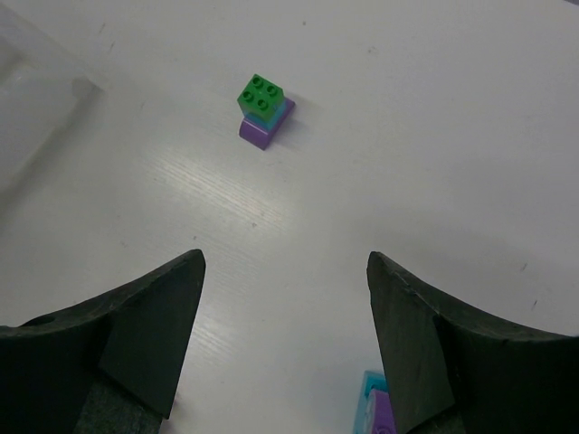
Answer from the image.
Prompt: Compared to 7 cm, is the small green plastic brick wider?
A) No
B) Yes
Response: A

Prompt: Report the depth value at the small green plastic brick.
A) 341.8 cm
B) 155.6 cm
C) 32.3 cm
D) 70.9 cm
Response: C

